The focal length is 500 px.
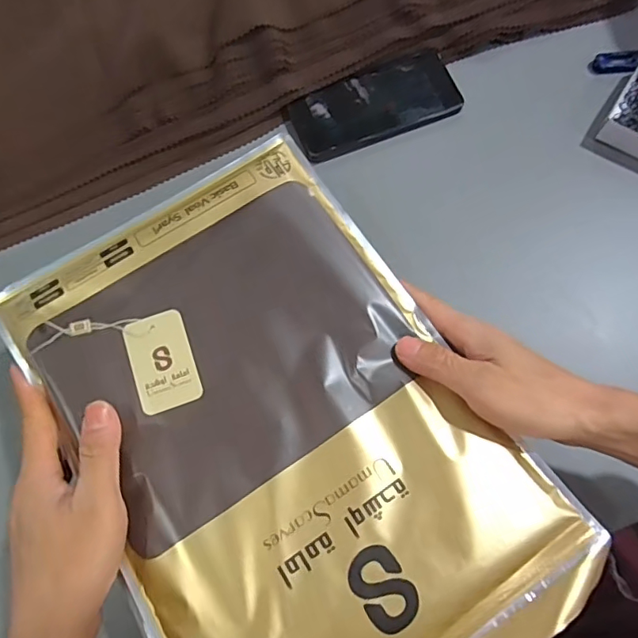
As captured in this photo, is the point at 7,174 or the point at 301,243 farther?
the point at 7,174

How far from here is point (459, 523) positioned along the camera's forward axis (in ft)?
0.963

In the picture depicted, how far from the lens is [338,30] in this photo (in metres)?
0.493

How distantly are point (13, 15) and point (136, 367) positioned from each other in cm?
41.2

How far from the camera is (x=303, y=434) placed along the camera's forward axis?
31.7 centimetres

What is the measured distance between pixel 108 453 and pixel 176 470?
0.137 ft

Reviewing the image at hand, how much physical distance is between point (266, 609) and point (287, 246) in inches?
8.89

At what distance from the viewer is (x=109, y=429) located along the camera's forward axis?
306mm

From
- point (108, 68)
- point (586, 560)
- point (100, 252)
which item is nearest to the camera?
point (586, 560)

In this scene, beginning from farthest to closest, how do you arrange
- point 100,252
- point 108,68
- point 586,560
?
point 108,68, point 100,252, point 586,560

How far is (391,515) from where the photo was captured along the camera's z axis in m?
0.294

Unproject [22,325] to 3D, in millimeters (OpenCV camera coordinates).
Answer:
(-198, 4, 335)

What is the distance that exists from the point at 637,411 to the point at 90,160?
0.499 meters

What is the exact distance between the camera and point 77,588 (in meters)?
0.258

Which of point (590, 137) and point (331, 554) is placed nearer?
point (331, 554)

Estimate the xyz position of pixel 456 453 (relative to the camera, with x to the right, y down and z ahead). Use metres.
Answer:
(0.085, 0.083, 0.307)

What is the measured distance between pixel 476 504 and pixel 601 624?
24.8cm

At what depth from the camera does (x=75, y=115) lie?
48.3cm

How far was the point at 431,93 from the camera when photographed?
0.495 metres

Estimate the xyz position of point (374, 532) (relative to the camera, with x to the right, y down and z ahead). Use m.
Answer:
(0.033, 0.124, 0.291)

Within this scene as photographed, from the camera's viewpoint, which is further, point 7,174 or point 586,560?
point 7,174

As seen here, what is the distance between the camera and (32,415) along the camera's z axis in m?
0.316

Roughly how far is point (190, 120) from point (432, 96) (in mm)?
240
